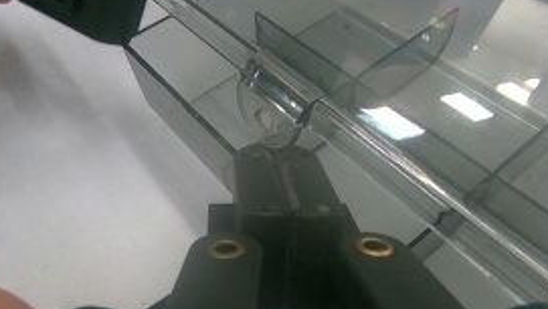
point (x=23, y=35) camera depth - 24.8 cm
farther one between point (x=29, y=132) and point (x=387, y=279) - point (x=29, y=132)
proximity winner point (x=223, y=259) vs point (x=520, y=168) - point (x=223, y=259)
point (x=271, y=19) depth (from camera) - 20.6 cm
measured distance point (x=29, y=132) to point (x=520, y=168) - 20.7 cm
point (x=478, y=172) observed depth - 14.5 cm
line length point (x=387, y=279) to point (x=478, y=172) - 9.6 cm
